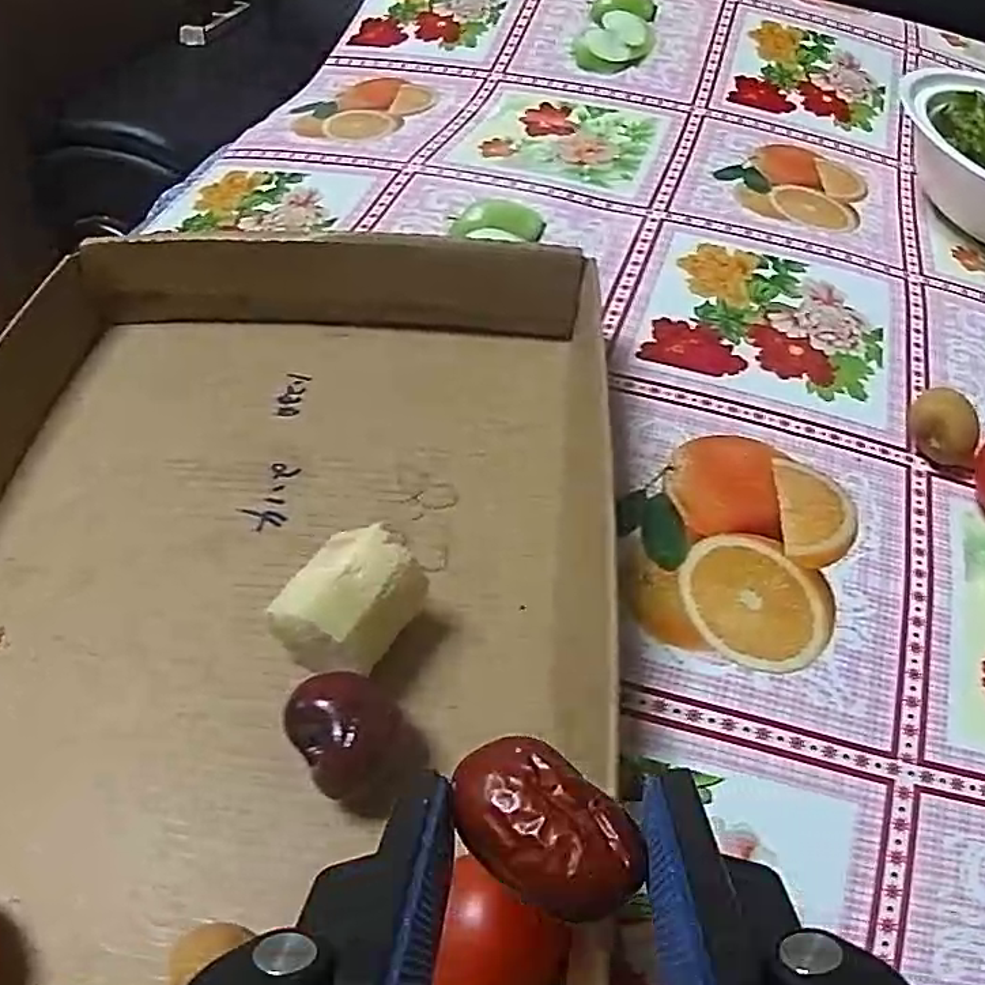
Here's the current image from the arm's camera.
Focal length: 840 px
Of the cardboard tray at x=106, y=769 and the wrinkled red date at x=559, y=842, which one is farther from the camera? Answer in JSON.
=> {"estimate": "cardboard tray"}
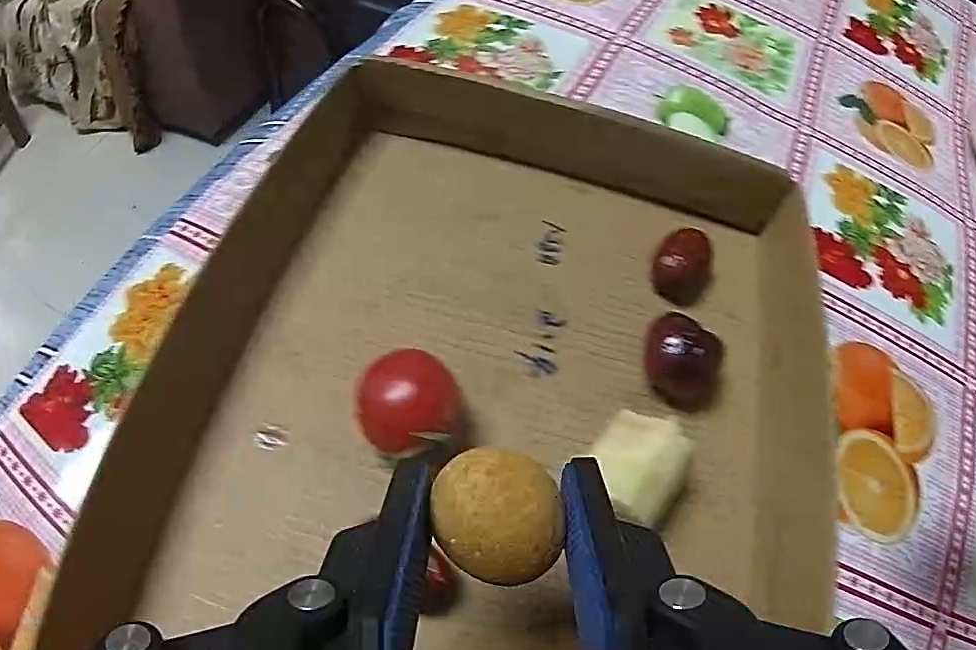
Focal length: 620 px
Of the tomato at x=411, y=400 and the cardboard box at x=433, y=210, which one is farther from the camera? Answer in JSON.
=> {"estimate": "cardboard box"}
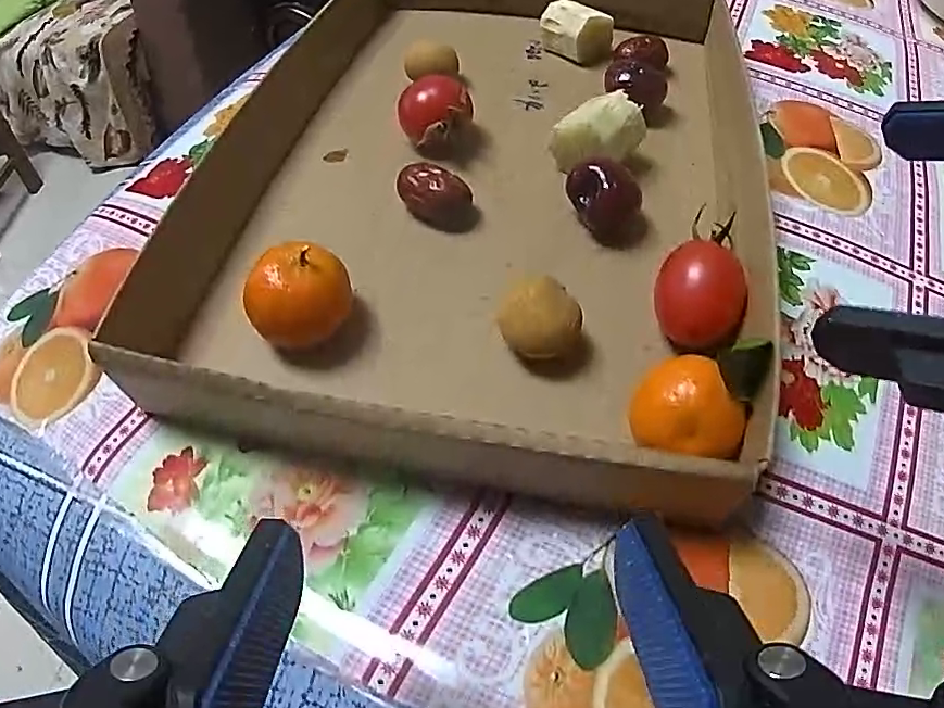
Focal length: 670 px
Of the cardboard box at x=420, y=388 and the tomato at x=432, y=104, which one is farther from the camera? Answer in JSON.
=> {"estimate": "tomato"}
